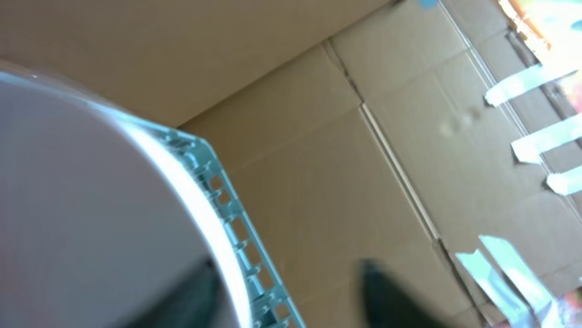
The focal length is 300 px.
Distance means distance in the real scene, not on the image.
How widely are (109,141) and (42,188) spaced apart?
35 millimetres

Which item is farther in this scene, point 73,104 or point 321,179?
point 321,179

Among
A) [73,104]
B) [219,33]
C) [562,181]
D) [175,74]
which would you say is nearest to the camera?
[73,104]

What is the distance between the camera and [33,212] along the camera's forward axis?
0.12m

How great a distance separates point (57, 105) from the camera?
109 millimetres

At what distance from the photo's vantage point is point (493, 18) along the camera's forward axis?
70.2 cm

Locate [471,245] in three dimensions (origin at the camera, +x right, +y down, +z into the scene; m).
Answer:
(0.404, 0.181, 0.660)

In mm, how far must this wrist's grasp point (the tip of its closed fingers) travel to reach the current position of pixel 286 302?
515

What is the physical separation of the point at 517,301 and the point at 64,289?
81.4cm

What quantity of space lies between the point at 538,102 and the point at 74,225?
869 millimetres

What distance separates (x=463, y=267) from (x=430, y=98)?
1.293 feet

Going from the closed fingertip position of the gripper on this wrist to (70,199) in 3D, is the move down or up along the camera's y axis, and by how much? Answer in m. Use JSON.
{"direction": "up", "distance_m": 0.020}

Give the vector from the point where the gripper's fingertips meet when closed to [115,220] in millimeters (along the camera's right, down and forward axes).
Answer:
(-68, -12, 19)

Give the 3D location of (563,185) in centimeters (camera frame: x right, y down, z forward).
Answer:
(59.6, 4.5, 64.2)

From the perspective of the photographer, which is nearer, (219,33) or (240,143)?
(219,33)

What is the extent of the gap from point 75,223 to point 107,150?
0.110 ft

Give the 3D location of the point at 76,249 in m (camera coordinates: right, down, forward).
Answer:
(-0.086, 0.034, 0.117)

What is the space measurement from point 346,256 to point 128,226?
2.092 feet

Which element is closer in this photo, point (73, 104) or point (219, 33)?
point (73, 104)

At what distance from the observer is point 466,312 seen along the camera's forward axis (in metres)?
0.65

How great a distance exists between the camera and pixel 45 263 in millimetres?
118

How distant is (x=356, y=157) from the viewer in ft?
2.34

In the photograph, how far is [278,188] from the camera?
0.73 meters

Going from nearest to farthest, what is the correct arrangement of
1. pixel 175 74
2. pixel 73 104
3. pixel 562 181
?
pixel 73 104
pixel 175 74
pixel 562 181

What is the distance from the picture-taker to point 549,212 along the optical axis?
0.65m

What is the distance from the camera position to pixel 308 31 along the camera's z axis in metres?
0.66

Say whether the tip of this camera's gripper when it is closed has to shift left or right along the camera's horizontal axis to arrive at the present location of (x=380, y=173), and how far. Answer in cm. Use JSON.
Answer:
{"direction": "right", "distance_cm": 21.1}
